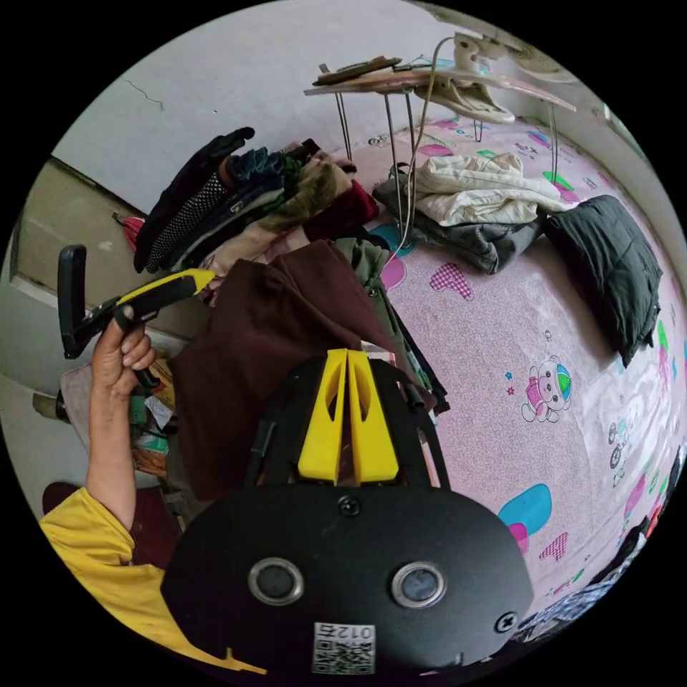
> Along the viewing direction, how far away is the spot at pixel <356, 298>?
Somewhere near 18.3 cm.
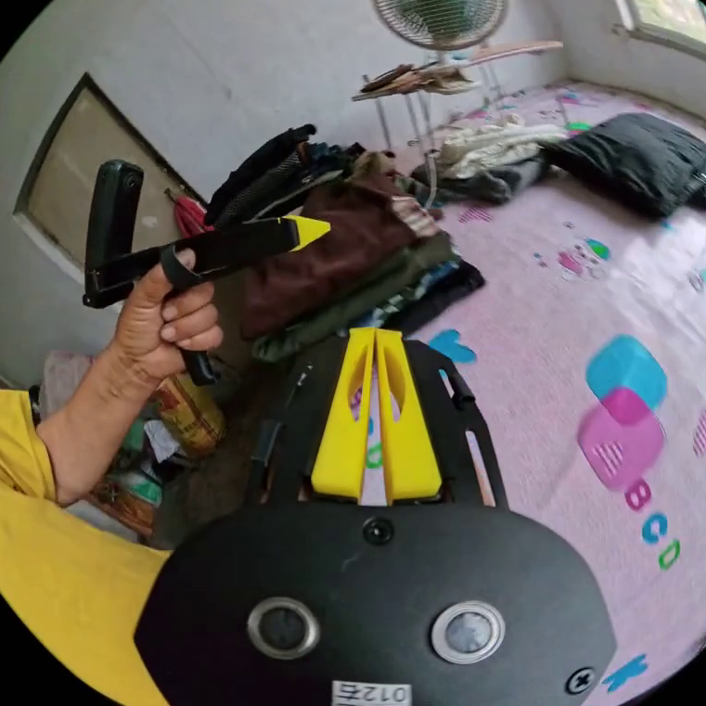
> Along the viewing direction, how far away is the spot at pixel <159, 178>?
Somewhere near 75.4 cm.
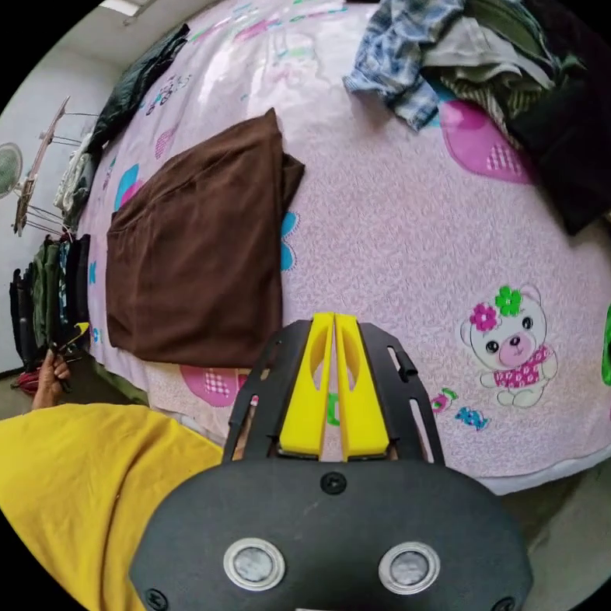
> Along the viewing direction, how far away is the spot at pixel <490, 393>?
Somewhere near 18.0 cm.
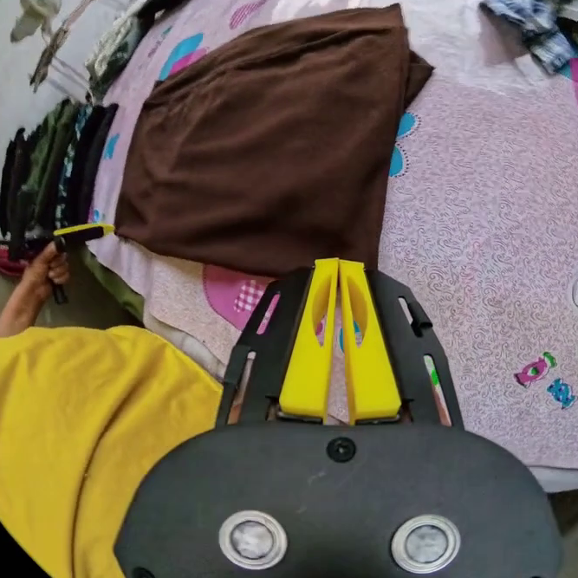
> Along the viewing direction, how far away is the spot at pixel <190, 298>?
Somewhere near 36.1 cm.
